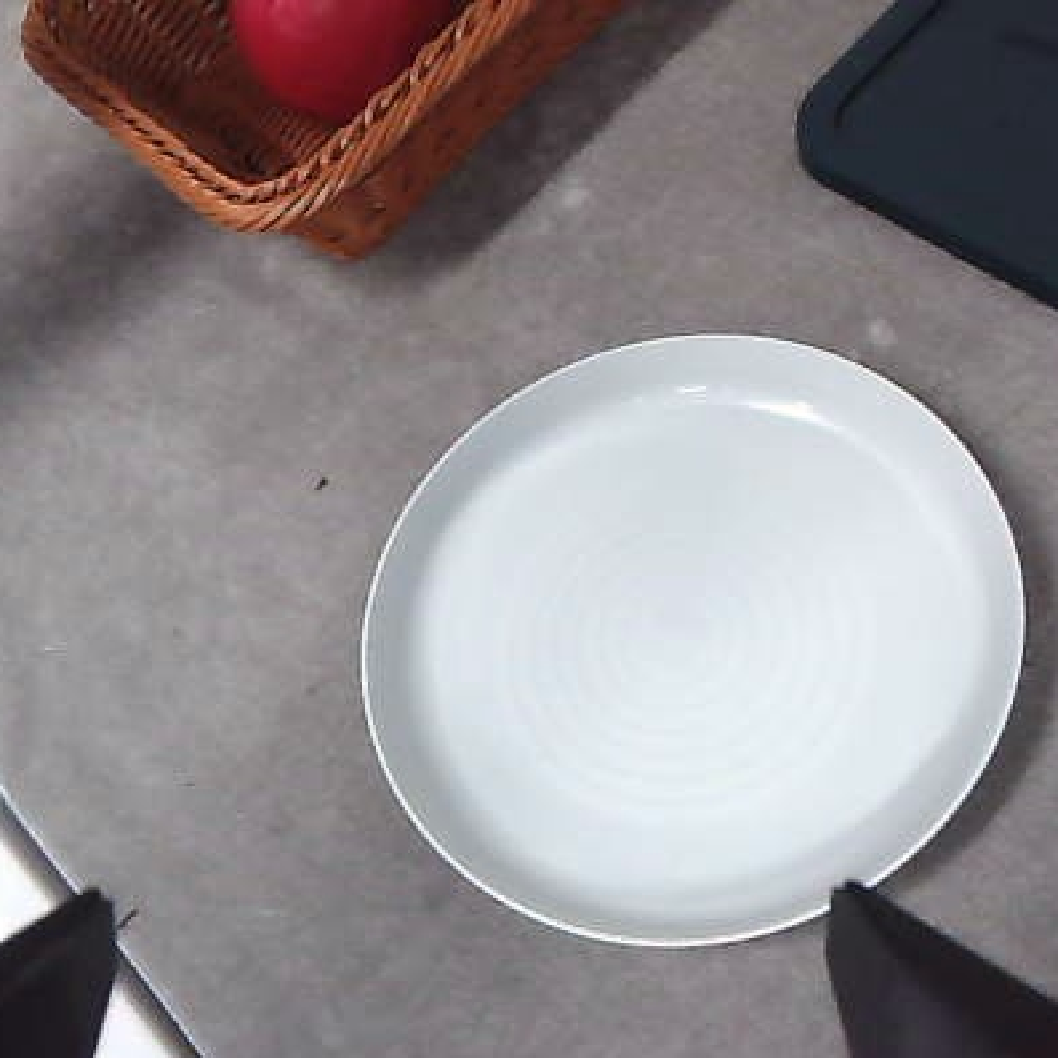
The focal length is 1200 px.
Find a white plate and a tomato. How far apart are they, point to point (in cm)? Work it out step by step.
White plate: at (696, 635), depth ≈ 35.0 cm
Tomato: at (323, 43), depth ≈ 41.8 cm
Gap in the image plane ≈ 23.6 cm
Depth gap = 41.8 − 35.0 = 6.8 cm
Distance = √(gap in the image plane² + depth gap²) = √(23.6² + 6.8²) = 24.6 cm
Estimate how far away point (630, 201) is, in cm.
42.2
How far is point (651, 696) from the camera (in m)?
0.348
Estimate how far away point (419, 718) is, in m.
0.363
